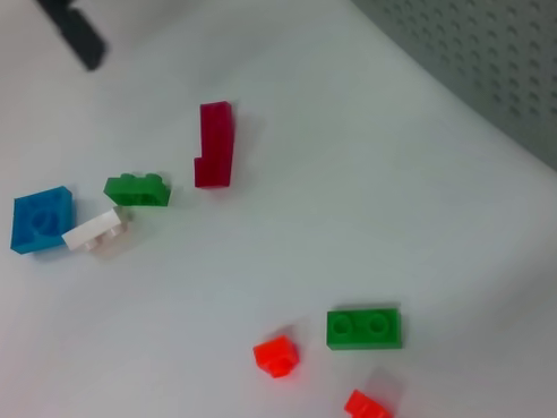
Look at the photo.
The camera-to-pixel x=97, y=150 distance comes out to 40.3 cm.
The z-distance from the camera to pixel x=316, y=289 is 32.1 cm.
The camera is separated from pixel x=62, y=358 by 35.4 cm.
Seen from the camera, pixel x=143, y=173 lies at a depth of 38.4 cm.
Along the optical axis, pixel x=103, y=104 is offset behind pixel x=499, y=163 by 10.2 cm.
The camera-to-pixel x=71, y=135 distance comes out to 41.5 cm.
